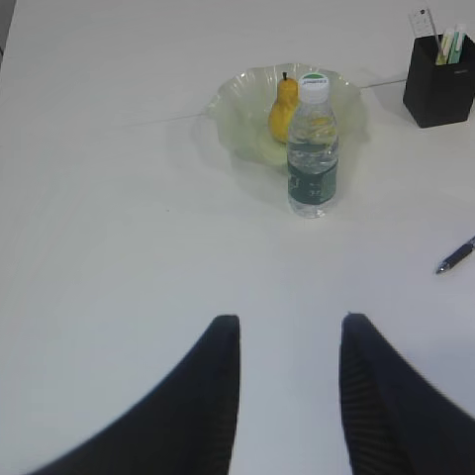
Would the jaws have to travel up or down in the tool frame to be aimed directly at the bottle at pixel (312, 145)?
down
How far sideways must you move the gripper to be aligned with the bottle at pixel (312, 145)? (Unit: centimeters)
right: 2.9 centimeters
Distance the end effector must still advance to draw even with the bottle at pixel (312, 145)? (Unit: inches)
about 16.4 inches
